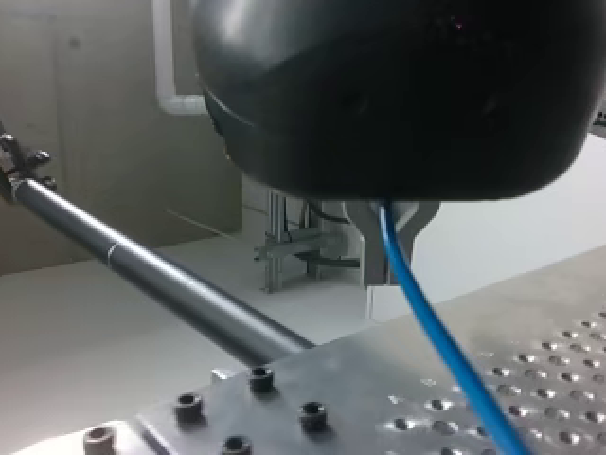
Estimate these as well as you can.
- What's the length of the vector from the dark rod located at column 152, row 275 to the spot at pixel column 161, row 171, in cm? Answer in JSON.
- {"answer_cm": 216.6}
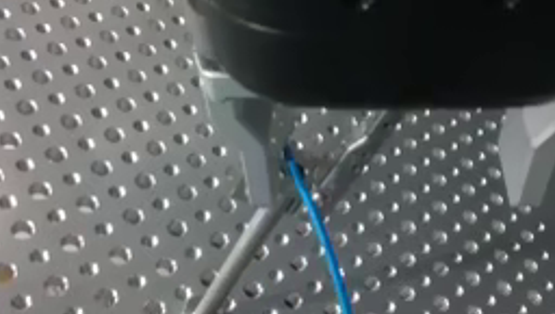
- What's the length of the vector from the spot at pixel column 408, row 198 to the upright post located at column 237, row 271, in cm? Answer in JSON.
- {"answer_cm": 15.6}
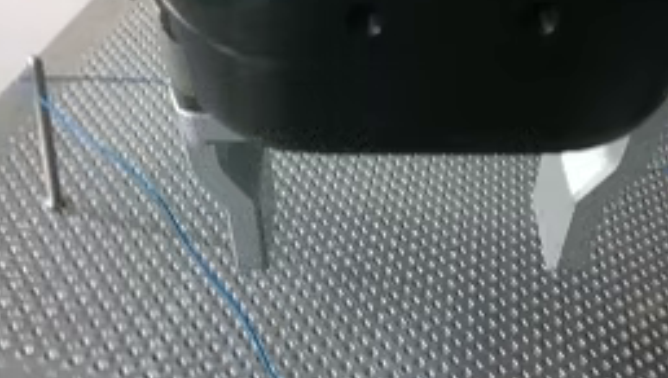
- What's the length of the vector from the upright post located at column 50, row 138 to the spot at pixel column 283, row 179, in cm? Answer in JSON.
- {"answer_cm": 23.4}
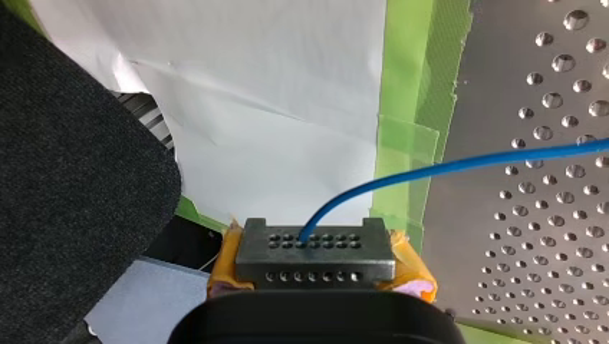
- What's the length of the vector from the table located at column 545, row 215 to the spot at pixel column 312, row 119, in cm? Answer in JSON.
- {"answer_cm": 16.2}
